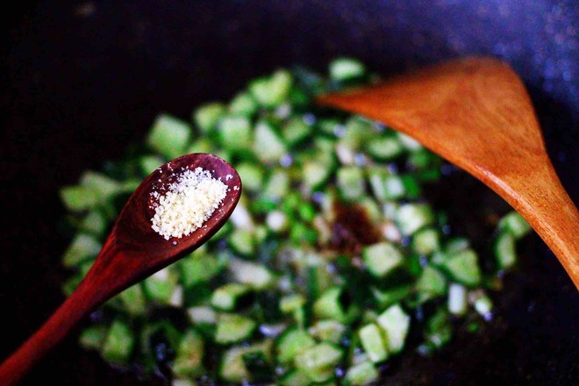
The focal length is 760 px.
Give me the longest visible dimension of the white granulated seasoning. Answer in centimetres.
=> 2.5
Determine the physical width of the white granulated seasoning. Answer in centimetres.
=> 1.5
